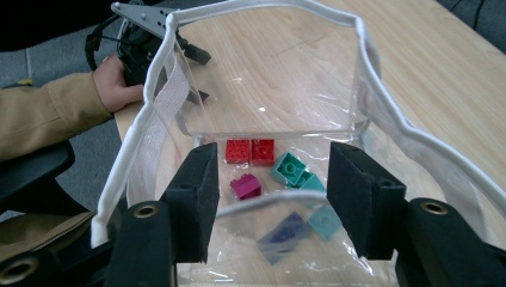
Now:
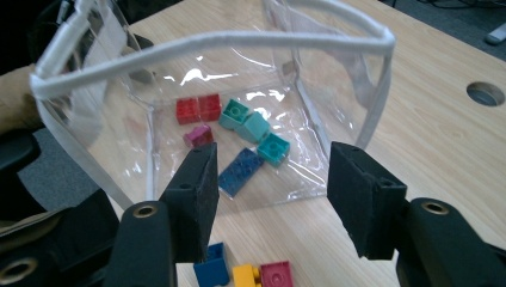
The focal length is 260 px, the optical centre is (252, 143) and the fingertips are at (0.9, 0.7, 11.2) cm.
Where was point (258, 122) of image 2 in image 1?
[313, 189]
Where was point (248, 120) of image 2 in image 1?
[303, 183]
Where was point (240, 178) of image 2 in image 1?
[283, 244]
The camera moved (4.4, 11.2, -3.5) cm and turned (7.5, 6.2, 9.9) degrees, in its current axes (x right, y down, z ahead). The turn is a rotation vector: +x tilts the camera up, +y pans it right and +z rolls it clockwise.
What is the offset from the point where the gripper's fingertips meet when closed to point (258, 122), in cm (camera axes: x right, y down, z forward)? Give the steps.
Same point in image 1: (313, 189)
Lens distortion: small
Corrected for the turn = (313, 189) rotated by (-7.5, -6.2, -9.9) degrees = (295, 215)
Parallax in y = 215 − 122 = 93 px
Pixels from centre = 215 − 143 = 72 px
Depth = (focal length × move down − pixels from centre × move ahead) ÷ parallax = (260 × 11.2 − 72 × (-3.5)) ÷ 93 = (2912 − (-252)) ÷ 93 = 3164 ÷ 93 = 34.0 cm
Right of the camera = (x − centre x) × depth ÷ focal length = (258 − 252) × 34.0 ÷ 260 = 0.8 cm
Down from the camera = (y − centre y) × depth ÷ focal length = (122 − 143) × 34.0 ÷ 260 = -2.7 cm
From the fingertips = (right, down, depth) − fingertips = (0.8, -2.7, 34.0) − (0.9, 0.7, 11.2) = (-0.1, -3.4, 22.8) cm
Between the fingers? no
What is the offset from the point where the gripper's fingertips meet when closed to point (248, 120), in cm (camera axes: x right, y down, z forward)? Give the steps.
Same point in image 1: (303, 183)
Lens distortion: small
Corrected for the turn = (303, 183) rotated by (-7.5, -6.2, -9.9) degrees = (284, 210)
Parallax in y = 210 − 120 = 90 px
Pixels from centre = 210 − 143 = 67 px
Depth = (focal length × move down − pixels from centre × move ahead) ÷ parallax = (260 × 11.2 − 67 × (-3.5)) ÷ 90 = (2912 − (-234.5)) ÷ 90 = 3146.5 ÷ 90 = 35.0 cm
Right of the camera = (x − centre x) × depth ÷ focal length = (248 − 252) × 35.0 ÷ 260 = -0.5 cm
Down from the camera = (y − centre y) × depth ÷ focal length = (120 − 143) × 35.0 ÷ 260 = -3.1 cm
From the fingertips = (right, down, depth) − fingertips = (-0.5, -3.1, 35.0) − (0.9, 0.7, 11.2) = (-1.4, -3.8, 23.8) cm
Between the fingers? no
